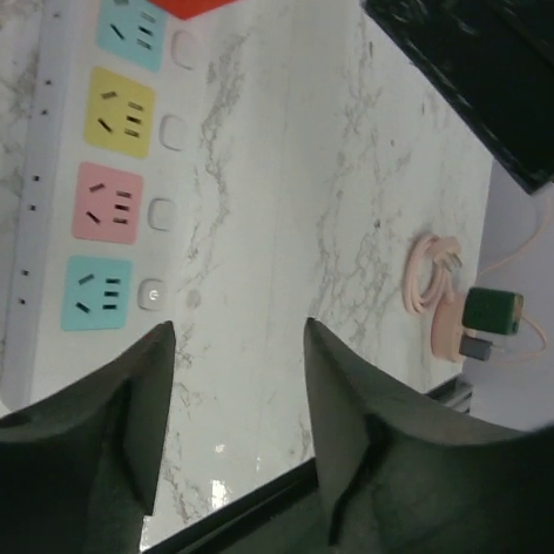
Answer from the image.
[request] Once the picture is rotated 180 degrees, which would have the larger top-origin y pixel value, the white power strip or the socket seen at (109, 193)?
(A) the socket
(B) the white power strip
[reply] B
[request] Which sideways error, right or left from the camera's view, does the gripper have when the yellow outlet is the reference?
(A) left
(B) right
[reply] B
[request] Does hugging the left side of the frame give less or more clearance from the white power strip than hugging the right side?
(A) less
(B) more
[reply] A
